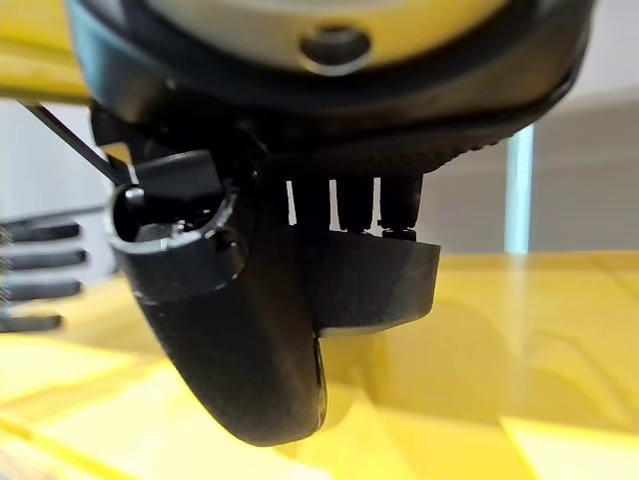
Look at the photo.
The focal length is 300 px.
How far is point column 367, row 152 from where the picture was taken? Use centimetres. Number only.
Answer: 5.9
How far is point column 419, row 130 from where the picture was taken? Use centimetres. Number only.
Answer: 5.5
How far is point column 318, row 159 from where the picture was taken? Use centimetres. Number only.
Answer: 6.1
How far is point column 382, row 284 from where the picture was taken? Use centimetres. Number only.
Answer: 8.8
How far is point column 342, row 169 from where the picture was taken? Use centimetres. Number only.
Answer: 6.6
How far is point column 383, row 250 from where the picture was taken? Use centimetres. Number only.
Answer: 8.9
